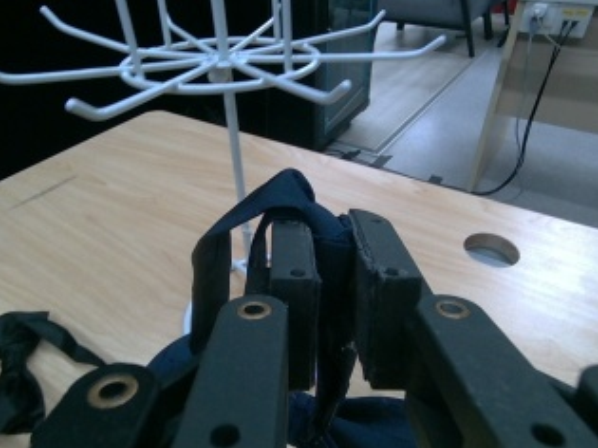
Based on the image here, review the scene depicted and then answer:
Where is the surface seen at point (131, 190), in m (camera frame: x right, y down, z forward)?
(-0.198, -0.039, 0.487)

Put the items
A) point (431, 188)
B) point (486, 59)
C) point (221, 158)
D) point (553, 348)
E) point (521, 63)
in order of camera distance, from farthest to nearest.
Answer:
point (486, 59) > point (521, 63) > point (221, 158) > point (431, 188) > point (553, 348)

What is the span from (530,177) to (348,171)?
4.808ft

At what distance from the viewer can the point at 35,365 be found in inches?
11.94

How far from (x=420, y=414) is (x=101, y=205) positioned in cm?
46.4

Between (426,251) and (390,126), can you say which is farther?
(390,126)

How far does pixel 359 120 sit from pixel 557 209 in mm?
1016

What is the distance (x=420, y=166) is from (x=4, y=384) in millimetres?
1712

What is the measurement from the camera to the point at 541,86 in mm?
1258

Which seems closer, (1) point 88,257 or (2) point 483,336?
(2) point 483,336

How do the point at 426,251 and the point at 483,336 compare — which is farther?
the point at 426,251

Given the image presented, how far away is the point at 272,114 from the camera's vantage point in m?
1.713

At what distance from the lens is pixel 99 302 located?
350 mm

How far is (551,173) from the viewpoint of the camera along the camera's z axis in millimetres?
1694

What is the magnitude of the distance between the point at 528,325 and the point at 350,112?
181.9cm

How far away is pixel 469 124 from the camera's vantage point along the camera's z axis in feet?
6.795

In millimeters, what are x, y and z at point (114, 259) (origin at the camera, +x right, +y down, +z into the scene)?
(-176, 34, 392)

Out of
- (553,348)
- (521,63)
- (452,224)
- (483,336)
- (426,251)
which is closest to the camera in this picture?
(483,336)

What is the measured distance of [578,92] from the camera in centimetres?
123.2

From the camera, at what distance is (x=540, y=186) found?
1.618 meters

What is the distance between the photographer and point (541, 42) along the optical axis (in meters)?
1.200

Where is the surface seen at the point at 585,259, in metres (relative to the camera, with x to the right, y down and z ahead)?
(0.264, 0.032, 0.379)

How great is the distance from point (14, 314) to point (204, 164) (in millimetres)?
277
